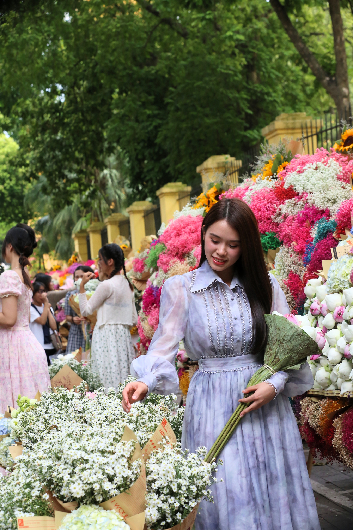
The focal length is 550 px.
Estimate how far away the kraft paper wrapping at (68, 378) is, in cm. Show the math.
Opposite edges: (71, 368), (53, 388)
Actual size ≈ 18.0 cm
Size in pixels = √((71 - 53)² + (388 - 368)²) = 27 px
Distance from the camera = focal length · actual size / size in pixels = 550 · 18.0 / 27 = 366.7 cm
